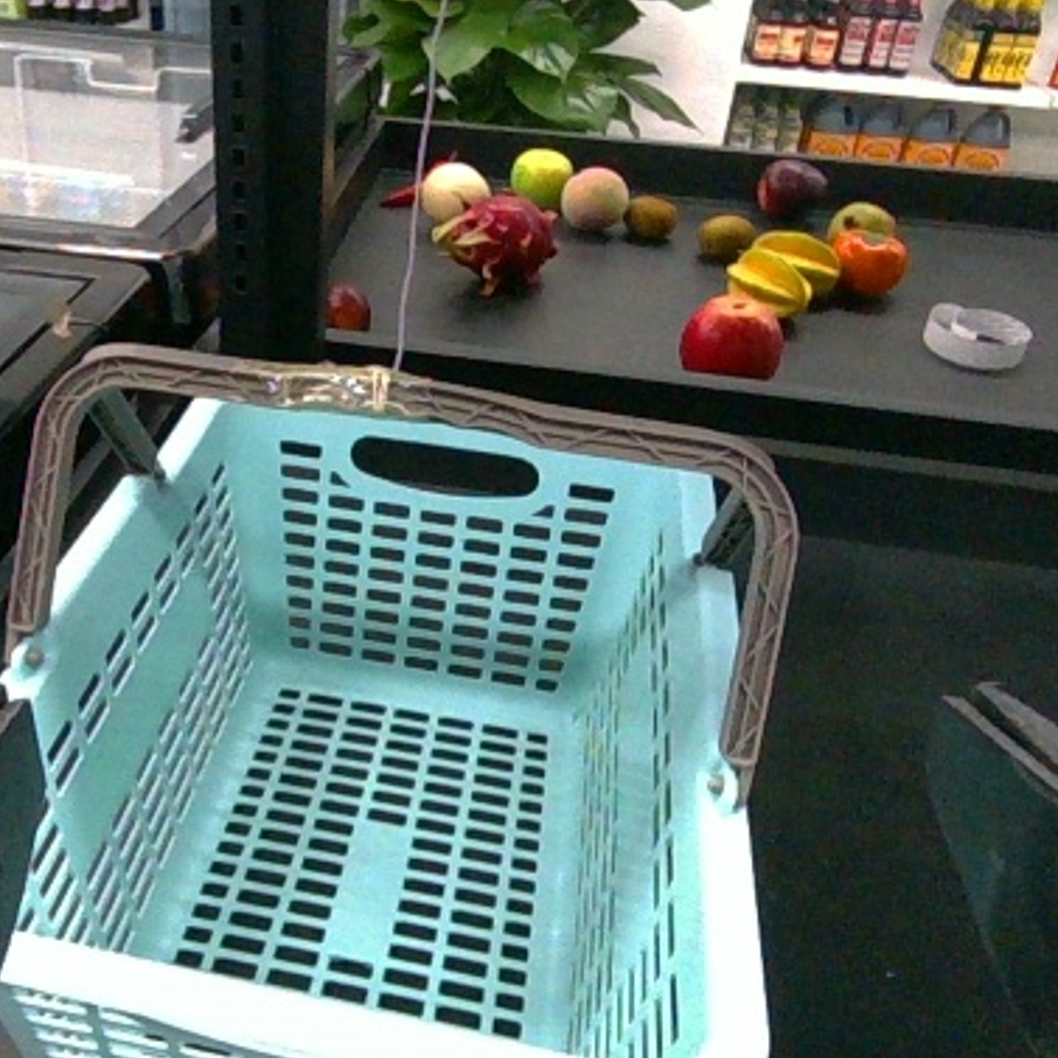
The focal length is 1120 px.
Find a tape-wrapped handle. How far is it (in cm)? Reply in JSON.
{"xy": [110, 371], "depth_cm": 43.0}
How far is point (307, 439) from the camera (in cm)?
65.5
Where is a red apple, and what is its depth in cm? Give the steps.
Pixel: (736, 335)
Opposite edges: (683, 336), (781, 336)
Apparent size = 781 − 683 = 98 px
Real size ≈ 9.2 cm
Distance = focal length × real size ÷ apparent size = 1120 × 9.2 ÷ 98 = 105.1 cm
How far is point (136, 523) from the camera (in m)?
0.527
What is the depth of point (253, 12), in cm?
77.7
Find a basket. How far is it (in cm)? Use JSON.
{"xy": [391, 674], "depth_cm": 72.5}
